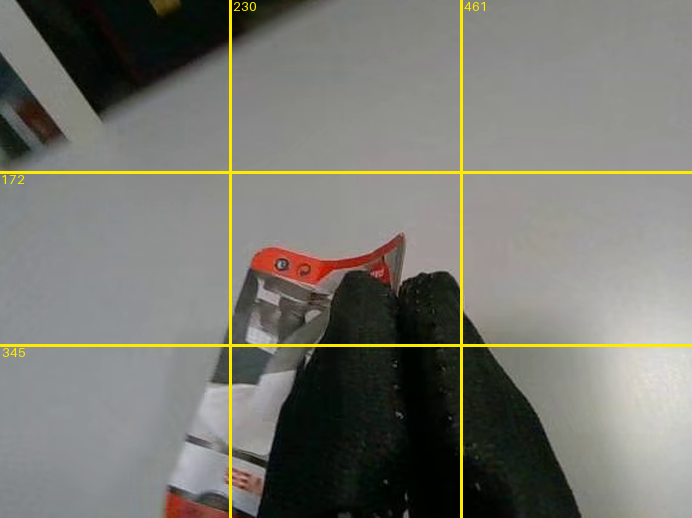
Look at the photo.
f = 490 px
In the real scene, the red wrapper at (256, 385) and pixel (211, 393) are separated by 0.012 metres, point to point.
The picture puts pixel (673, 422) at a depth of 0.130 metres.
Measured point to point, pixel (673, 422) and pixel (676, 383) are 0.013 metres apart.
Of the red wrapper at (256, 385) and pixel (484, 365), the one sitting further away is the red wrapper at (256, 385).
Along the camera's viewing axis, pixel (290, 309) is 0.143 metres out.
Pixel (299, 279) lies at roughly 0.148 metres from the camera.
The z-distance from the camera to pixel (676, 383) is 0.137 metres.
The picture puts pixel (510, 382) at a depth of 0.068 metres.
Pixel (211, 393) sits 0.131 metres from the camera.
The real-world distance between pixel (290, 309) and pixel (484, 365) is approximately 0.084 metres.
